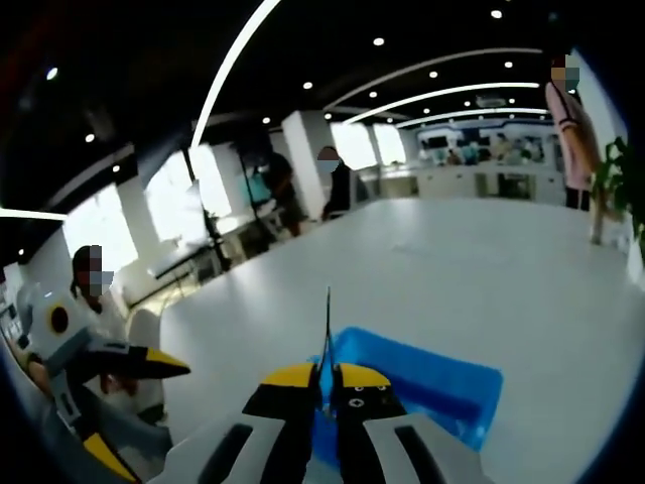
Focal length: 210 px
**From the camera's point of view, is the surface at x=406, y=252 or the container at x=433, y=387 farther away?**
the surface at x=406, y=252

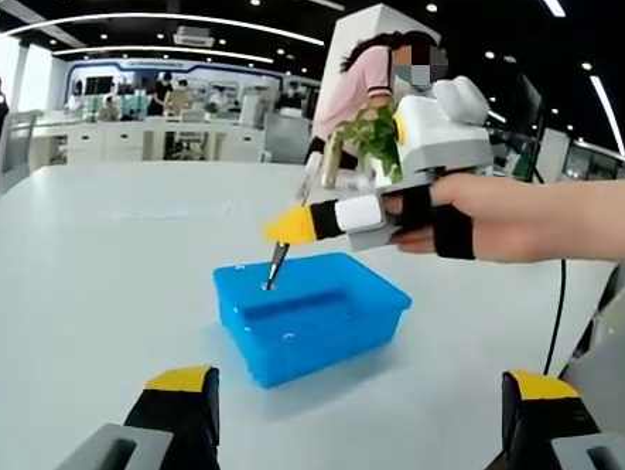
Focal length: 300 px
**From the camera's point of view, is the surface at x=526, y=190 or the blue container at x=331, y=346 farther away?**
the blue container at x=331, y=346

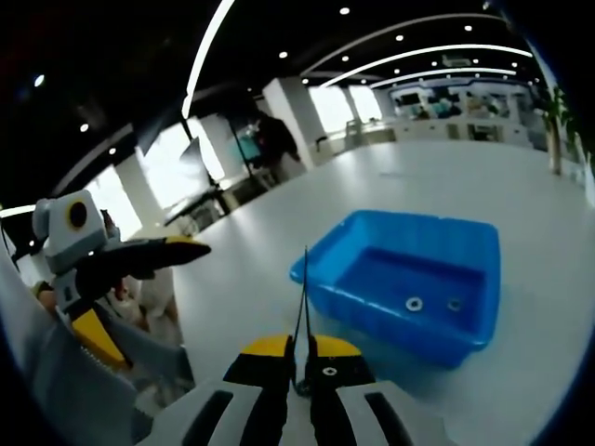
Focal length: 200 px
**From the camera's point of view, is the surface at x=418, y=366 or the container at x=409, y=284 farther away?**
the container at x=409, y=284

